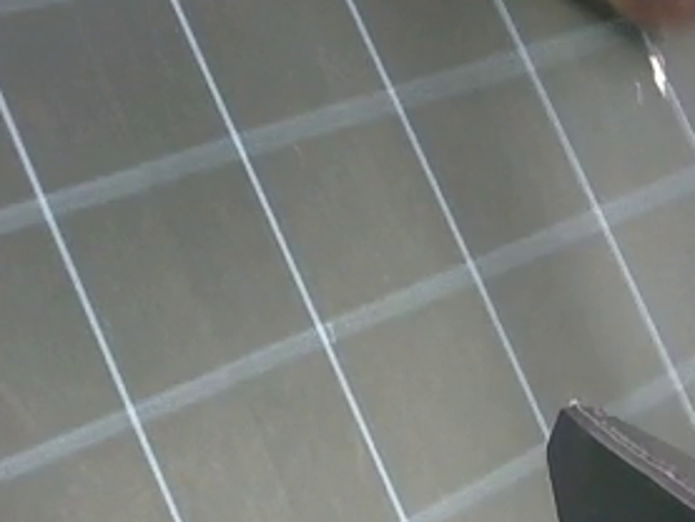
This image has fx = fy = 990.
Give the depth of the surface at [528, 69] relative to the camera.
0.623 m.
Please give distance of the surface at [114, 94] from the surface at [528, 69].
0.263 m.
I'm checking: the surface at [427, 503] further than 1 m from the camera?
No.
Which is closer: the surface at [106, 309], the surface at [214, 11]?
The surface at [106, 309].
Any idea how far the surface at [427, 503] is from the surface at [214, 11]?
0.285 m.
Along the viewing direction, how far away is the surface at [51, 345]?
0.446 m.
